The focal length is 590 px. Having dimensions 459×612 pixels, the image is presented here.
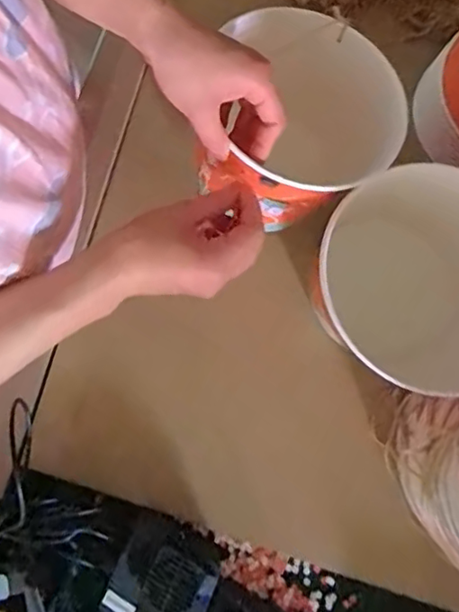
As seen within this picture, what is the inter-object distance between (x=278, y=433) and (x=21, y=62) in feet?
1.313

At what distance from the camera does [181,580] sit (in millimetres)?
531

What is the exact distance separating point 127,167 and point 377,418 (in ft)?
1.088

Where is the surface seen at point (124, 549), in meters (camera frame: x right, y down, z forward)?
(-0.089, 0.188, 0.533)

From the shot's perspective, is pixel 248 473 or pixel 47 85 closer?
pixel 47 85

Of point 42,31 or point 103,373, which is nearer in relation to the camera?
point 42,31

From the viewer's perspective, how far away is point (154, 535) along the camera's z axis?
54.2 centimetres

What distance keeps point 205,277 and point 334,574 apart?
0.318 metres

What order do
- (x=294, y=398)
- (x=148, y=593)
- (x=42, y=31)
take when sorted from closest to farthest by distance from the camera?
(x=42, y=31)
(x=148, y=593)
(x=294, y=398)

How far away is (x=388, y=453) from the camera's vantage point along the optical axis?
580 mm

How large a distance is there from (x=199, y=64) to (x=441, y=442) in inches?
12.51

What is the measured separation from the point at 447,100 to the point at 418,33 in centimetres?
12.3

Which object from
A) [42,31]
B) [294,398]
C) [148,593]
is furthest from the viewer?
[294,398]

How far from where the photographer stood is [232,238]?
1.314ft

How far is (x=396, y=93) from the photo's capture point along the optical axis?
18.36 inches

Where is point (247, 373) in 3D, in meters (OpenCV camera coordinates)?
(0.013, 0.055, 0.586)

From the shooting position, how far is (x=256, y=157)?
16.36 inches

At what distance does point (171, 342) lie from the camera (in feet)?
1.924

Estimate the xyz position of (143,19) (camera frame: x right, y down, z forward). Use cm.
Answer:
(-5.4, -18.1, 34.1)

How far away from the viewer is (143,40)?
35.1 cm

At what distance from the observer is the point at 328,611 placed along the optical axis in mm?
586

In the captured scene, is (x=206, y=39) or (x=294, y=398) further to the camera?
(x=294, y=398)

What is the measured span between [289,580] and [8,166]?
0.435 meters
